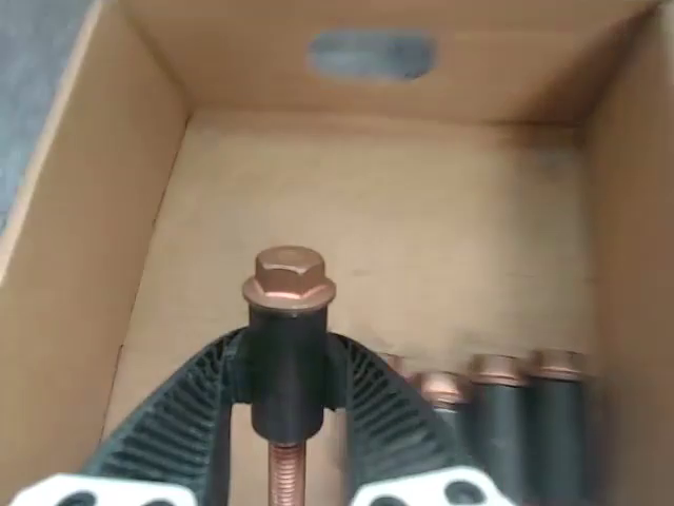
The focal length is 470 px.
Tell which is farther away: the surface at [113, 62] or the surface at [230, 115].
The surface at [230, 115] is the more distant one.
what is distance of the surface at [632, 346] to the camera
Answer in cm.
The depth is 15.4 centimetres.
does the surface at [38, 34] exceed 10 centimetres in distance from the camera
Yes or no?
yes
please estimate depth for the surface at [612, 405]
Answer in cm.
It's roughly 16.1 centimetres from the lens.
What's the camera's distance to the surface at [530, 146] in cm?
The camera is 20.5 centimetres from the surface at [530, 146].
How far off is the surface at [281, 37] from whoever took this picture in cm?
Approximately 18.8 centimetres.
